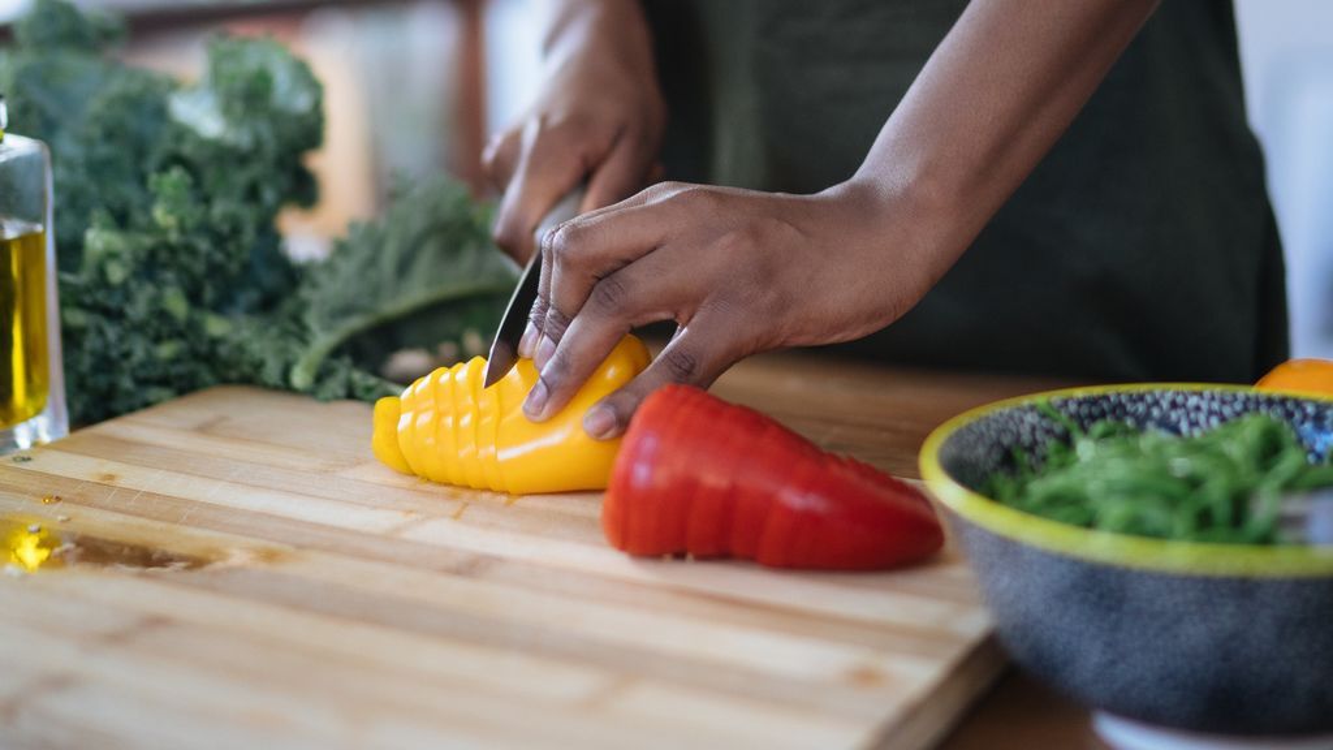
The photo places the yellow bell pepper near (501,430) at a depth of 69 centimetres.
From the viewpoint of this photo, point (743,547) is 62 centimetres away.
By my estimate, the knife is 71 centimetres from the camera.
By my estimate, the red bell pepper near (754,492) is 62 centimetres from the camera.
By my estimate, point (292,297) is 88 centimetres from the camera.
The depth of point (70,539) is 66 centimetres.
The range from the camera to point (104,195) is 87 centimetres.
